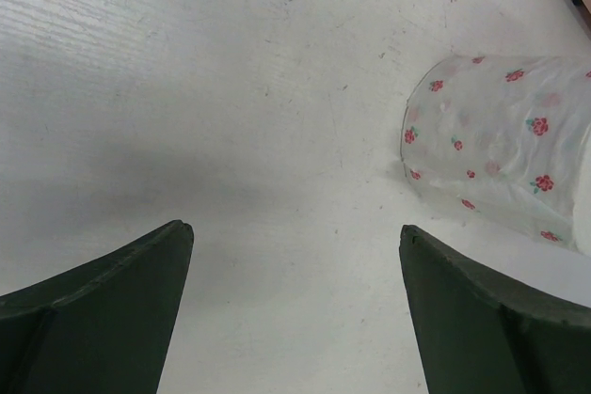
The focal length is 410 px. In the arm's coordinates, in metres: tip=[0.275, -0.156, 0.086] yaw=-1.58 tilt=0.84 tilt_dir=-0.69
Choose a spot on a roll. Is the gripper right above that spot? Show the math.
Roll: pixel (535, 133)
Where the gripper would land: (211, 184)
Error right in the picture ≈ 0.132 m
Error up in the picture ≈ 0.029 m
Picture right, in the arm's axes = (cos(yaw), sin(yaw)) = (cos(-1.58), sin(-1.58)) = (-0.009, -1.000)
Picture up, in the arm's axes = (-sin(yaw), cos(yaw)) = (1.000, -0.009)
Move = error right × picture right + error up × picture up = 0.132 × (-0.009, -1.000) + 0.029 × (1.000, -0.009) = (0.028, -0.132) m
Goal = tip + move = (0.275, -0.156) + (0.028, -0.132) = (0.303, -0.288) m
Distance to move = √(0.028² + (-0.132)²) = 0.135 m
Lined up (within 0.02 m)? 0.135 ≥ 0.02, so no
